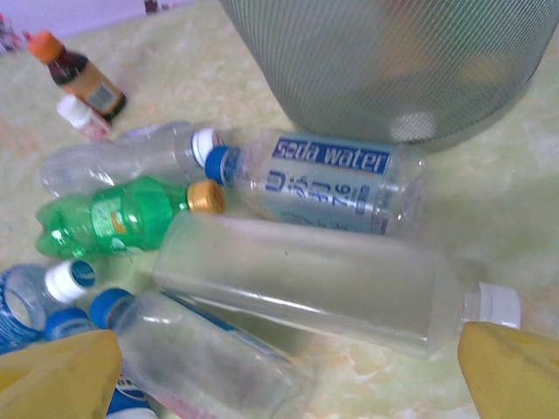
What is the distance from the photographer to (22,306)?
0.827ft

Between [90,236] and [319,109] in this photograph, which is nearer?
[319,109]

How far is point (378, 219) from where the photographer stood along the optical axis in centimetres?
19.2

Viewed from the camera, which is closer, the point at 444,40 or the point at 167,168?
the point at 444,40

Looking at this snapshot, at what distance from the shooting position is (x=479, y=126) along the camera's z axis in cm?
23.5

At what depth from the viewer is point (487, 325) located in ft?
0.279

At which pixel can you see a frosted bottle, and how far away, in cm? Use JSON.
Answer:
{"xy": [306, 284], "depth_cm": 18.0}

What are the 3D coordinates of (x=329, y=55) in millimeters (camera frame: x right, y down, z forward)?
(26, -83, 182)

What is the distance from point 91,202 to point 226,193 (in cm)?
10.6

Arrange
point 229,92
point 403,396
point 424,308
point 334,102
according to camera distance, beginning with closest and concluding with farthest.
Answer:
point 424,308
point 403,396
point 334,102
point 229,92

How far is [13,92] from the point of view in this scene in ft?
1.761

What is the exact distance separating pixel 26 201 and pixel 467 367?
46.6cm

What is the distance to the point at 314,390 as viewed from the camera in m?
0.208

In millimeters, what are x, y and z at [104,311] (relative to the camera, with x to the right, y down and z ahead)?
(-124, 71, 236)

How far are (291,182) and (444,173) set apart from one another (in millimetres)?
113

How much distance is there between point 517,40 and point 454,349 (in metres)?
0.172

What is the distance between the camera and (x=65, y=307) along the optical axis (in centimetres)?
26.6

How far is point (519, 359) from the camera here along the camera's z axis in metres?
0.070
